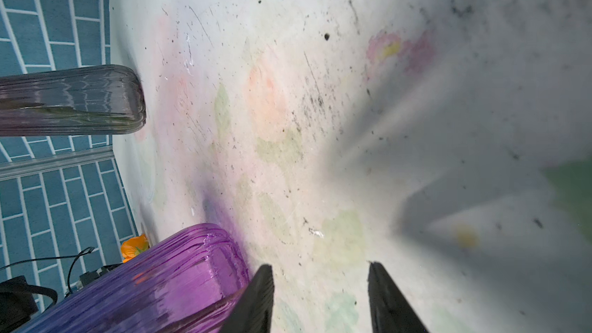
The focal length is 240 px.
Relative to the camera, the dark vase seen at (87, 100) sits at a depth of 35.1cm.
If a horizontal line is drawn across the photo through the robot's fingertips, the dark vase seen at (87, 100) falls above it.
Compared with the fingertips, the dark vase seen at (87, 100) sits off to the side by 33.8cm to the left.
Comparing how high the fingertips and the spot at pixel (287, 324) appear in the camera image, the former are higher.
